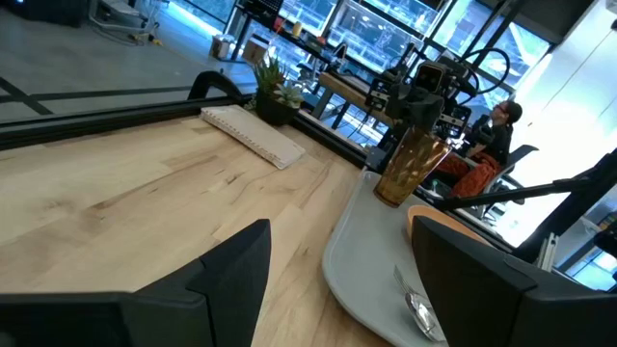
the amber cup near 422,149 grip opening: 2.9 in
